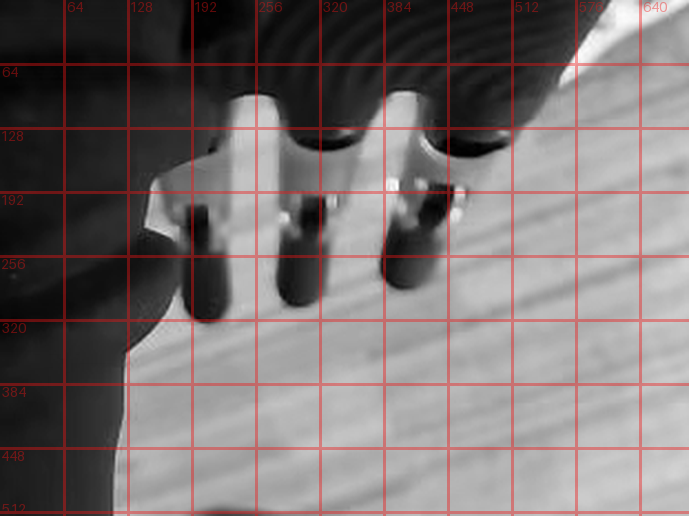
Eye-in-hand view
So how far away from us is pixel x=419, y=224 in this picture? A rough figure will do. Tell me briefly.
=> Roughly 15 cm.
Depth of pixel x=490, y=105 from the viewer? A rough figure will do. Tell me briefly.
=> The depth is 11 cm.
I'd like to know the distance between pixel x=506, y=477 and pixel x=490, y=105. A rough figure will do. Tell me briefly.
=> About 46 cm, straight-line.
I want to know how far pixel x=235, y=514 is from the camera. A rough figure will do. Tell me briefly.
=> Roughly 51 cm from the viewpoint.
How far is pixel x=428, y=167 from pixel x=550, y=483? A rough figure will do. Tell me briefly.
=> About 45 cm, straight-line.
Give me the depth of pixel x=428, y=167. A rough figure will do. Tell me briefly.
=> Approximately 13 cm.
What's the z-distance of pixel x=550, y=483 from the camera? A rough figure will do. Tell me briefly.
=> Around 51 cm.
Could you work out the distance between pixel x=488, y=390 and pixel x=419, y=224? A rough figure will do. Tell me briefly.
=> Best guess: 41 cm.
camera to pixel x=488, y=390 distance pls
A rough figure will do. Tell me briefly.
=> Close to 54 cm.
